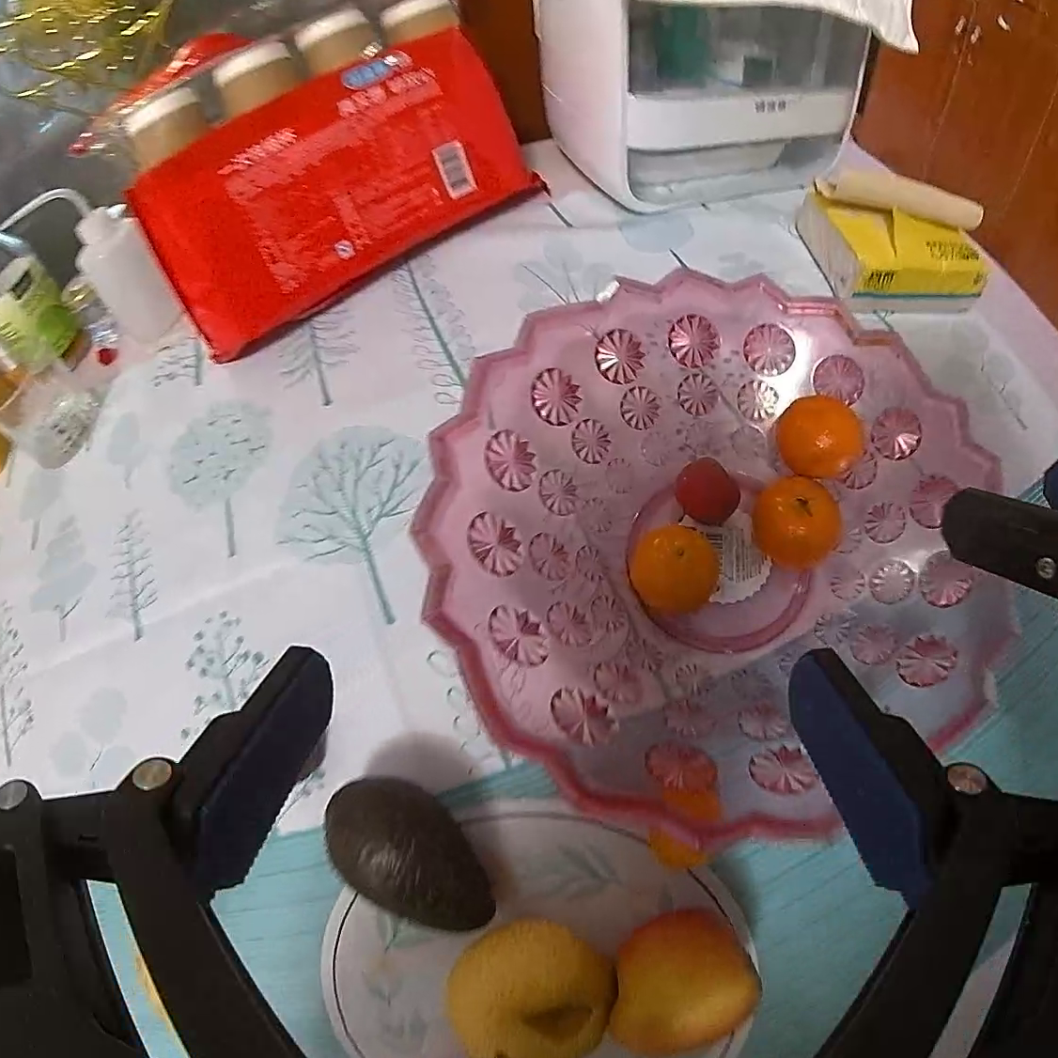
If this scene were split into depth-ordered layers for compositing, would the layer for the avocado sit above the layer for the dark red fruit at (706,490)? yes
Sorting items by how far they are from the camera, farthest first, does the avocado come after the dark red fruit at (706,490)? yes
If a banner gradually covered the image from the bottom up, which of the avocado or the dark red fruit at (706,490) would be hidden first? the avocado
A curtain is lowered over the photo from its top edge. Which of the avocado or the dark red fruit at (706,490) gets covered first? the dark red fruit
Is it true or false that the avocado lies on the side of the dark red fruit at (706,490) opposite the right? true
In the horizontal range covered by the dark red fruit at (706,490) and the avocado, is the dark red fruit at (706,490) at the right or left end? right
